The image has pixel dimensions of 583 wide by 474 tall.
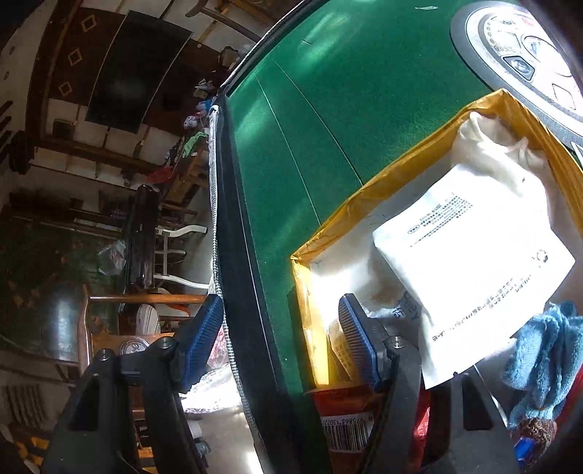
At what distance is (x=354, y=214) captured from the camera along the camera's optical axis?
0.122 meters

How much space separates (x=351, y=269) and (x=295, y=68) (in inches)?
10.97

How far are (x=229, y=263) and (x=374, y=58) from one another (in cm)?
27.1

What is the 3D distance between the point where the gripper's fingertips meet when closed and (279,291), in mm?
67

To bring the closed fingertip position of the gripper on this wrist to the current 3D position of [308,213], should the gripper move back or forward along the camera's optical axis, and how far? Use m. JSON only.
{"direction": "forward", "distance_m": 0.058}

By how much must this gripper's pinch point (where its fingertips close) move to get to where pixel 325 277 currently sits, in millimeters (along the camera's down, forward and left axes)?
(-8, 26, -33)

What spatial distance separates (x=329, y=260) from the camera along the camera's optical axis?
0.494 feet

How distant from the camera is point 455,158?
8.0cm

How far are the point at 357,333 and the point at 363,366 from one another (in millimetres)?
15

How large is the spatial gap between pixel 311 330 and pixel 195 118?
230.1 cm

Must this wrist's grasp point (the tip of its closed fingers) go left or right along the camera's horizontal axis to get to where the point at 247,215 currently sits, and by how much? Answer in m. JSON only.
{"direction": "left", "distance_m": 0.036}

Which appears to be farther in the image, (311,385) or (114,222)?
(114,222)

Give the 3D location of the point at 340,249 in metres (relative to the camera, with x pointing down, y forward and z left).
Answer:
(0.006, 0.144, -0.039)

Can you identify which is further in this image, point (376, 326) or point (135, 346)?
point (135, 346)

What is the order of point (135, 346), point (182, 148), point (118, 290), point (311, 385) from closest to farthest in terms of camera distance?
point (311, 385) → point (135, 346) → point (118, 290) → point (182, 148)

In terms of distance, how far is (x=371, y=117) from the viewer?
0.507 ft

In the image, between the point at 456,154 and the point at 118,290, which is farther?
the point at 118,290

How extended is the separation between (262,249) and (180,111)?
2.335 metres

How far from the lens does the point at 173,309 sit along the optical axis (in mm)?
1881

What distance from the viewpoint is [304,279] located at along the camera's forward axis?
14.9 centimetres

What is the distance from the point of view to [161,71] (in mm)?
1378

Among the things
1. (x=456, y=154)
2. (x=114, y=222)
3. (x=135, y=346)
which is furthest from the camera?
(x=114, y=222)

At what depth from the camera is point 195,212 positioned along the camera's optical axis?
2.197 m

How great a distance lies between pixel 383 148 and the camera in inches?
5.70

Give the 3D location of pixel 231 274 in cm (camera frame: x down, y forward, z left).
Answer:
(3.7, 23.5, 5.1)

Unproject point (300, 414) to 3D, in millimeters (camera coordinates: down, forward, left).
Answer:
(149, 150, -17)

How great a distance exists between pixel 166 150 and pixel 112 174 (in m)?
0.782
